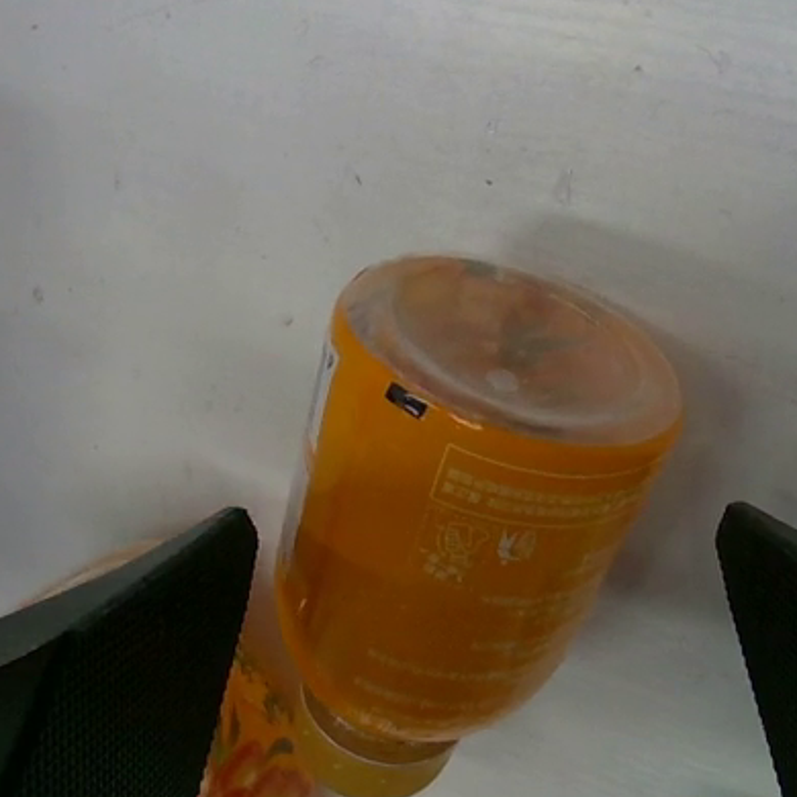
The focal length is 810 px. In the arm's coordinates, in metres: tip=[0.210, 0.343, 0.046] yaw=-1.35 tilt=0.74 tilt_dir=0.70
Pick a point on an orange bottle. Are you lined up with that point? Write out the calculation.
Orange bottle: pixel (475, 448)
Spot straight below the gripper: (487, 512)
Error right in the picture ≈ 0.010 m
Error up in the picture ≈ 0.021 m
Picture right, in the arm's axes = (cos(yaw), sin(yaw)) = (cos(-1.35), sin(-1.35)) = (0.219, -0.976)
Picture up, in the arm's axes = (-sin(yaw), cos(yaw)) = (0.976, 0.219)
Move = error right × picture right + error up × picture up = 0.010 × (0.219, -0.976) + 0.021 × (0.976, 0.219) = (0.023, -0.005) m
Goal = tip + move = (0.210, 0.343) + (0.023, -0.005) = (0.233, 0.338) m
Length of the move = √(0.023² + (-0.005)²) = 0.024 m
Lined up (within 0.02 m)? 0.024 ≥ 0.02, so no
